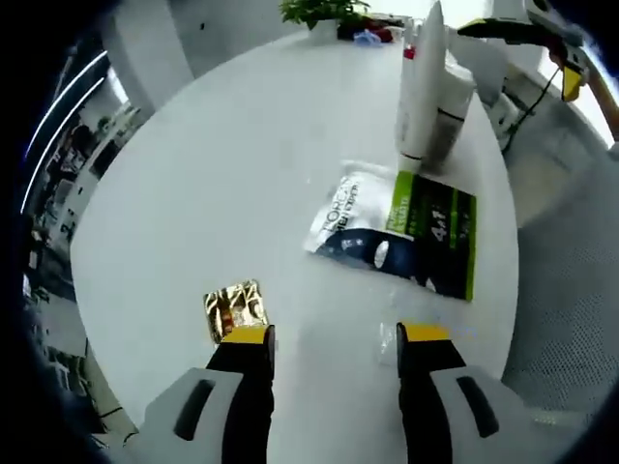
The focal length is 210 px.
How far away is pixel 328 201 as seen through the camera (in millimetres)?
199

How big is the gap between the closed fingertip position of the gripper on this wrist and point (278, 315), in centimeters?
5.3

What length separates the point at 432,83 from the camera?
0.10m

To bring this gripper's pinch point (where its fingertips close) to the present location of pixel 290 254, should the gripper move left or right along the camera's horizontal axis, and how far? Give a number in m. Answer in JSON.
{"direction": "left", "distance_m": 0.031}

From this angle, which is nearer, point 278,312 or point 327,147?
point 278,312

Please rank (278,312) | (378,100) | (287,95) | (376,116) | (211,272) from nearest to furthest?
1. (278,312)
2. (211,272)
3. (376,116)
4. (378,100)
5. (287,95)

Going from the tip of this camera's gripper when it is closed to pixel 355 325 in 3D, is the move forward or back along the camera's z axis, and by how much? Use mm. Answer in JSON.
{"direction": "forward", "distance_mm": 25}

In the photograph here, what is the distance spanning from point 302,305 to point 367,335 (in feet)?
0.19

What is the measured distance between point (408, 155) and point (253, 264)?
17.9 cm

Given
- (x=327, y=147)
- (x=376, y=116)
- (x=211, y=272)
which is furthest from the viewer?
(x=376, y=116)

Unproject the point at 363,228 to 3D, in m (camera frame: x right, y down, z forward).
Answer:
(0.030, -0.008, 0.181)

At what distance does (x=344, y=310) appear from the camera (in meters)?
0.15

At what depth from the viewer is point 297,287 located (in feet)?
0.55

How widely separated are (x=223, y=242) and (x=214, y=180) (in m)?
0.10

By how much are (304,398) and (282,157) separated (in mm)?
255

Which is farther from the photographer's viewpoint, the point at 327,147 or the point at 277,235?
the point at 327,147

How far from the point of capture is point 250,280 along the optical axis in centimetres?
17.2

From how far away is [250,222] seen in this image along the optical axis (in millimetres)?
198

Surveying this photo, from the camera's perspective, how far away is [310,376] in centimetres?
13.3

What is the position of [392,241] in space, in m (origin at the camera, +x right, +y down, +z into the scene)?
(0.055, 0.003, 0.173)

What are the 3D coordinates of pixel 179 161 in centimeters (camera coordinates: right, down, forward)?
(-26.2, -13.3, 27.0)

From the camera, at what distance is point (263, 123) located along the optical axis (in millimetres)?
278

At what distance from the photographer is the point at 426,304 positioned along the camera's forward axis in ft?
0.49

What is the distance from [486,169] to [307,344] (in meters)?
0.30

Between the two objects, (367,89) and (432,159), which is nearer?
(432,159)

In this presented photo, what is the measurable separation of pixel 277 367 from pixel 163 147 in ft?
1.58

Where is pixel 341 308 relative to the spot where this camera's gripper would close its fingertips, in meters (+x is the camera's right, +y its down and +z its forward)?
(0.013, 0.005, 0.031)
